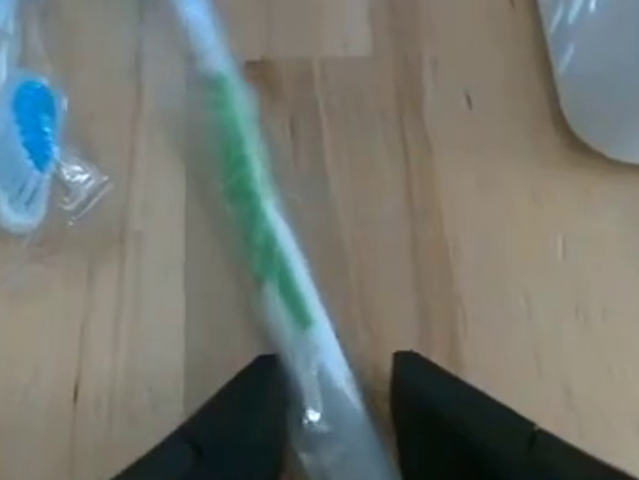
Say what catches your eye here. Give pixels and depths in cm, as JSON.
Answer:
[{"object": "blue toothbrush", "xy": [17, 120], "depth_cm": 11.5}, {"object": "green toothbrush", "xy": [238, 158], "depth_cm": 12.7}]

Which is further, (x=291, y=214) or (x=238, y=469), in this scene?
(x=291, y=214)

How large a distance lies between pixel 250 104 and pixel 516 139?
0.193 ft

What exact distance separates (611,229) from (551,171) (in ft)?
0.06

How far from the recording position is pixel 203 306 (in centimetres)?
11.4

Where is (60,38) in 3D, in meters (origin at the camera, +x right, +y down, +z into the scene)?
(-0.060, -0.046, 0.139)

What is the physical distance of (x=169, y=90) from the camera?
0.14 meters

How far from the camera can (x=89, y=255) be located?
117 millimetres

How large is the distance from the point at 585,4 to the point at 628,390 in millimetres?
74

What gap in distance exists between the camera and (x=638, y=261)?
126 millimetres

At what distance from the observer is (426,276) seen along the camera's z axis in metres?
0.12

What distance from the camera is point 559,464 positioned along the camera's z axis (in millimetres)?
65

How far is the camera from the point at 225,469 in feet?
0.20

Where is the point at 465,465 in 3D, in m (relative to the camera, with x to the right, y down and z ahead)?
(0.017, 0.027, 0.072)

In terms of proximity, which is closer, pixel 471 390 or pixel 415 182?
pixel 471 390

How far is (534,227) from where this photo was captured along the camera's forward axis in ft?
0.42

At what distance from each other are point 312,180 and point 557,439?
0.240ft

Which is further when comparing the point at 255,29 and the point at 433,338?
the point at 255,29
